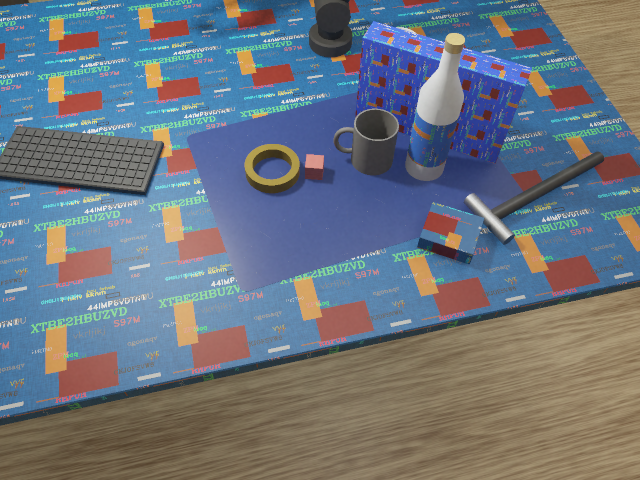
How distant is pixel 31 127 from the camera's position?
48.07 inches

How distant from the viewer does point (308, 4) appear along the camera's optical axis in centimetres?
148.9

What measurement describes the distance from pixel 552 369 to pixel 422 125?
2.932 feet

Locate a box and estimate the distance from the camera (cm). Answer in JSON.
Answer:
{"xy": [451, 233], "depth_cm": 107.1}

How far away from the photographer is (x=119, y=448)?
1.487 meters

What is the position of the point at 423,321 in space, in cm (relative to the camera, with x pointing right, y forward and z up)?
(17.2, 101.1, -13.5)

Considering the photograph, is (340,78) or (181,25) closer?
(340,78)

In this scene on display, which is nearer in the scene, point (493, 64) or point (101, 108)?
point (493, 64)

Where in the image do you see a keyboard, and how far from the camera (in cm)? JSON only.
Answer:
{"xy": [80, 160], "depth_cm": 117.3}

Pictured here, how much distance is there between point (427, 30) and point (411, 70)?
38.2 centimetres

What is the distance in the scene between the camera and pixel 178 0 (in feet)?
4.882

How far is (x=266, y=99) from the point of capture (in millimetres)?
1300

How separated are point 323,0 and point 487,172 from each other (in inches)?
19.66

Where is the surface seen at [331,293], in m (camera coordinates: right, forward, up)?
(0.020, 1.037, -0.091)

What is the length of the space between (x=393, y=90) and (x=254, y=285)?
18.31 inches

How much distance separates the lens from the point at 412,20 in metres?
1.462

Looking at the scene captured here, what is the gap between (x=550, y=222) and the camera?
113.1 centimetres

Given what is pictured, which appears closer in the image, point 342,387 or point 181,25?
point 181,25

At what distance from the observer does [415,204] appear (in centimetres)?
114.8
